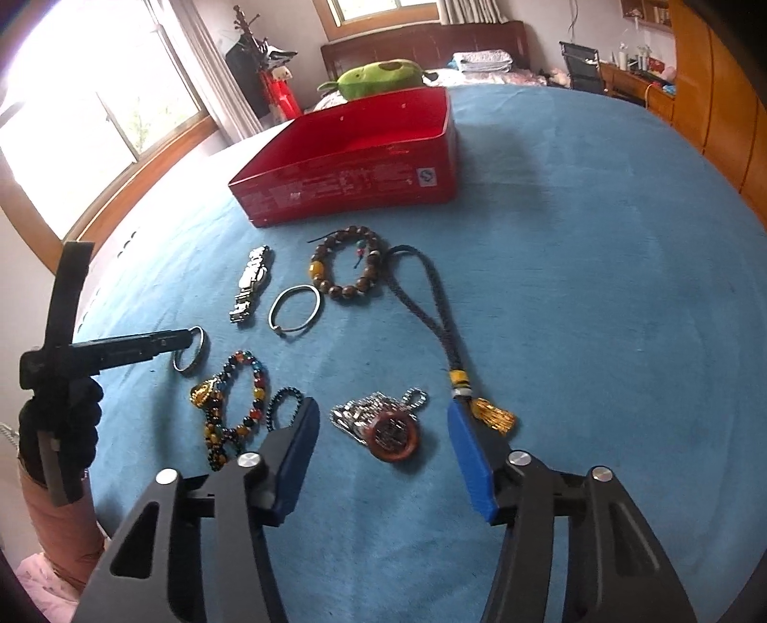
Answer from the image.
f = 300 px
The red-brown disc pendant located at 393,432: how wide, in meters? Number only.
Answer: 0.030
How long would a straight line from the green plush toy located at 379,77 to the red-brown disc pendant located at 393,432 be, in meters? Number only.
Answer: 0.632
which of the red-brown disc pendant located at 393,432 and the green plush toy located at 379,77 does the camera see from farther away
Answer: green plush toy
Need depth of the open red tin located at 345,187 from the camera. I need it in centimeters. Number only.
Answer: 26.2
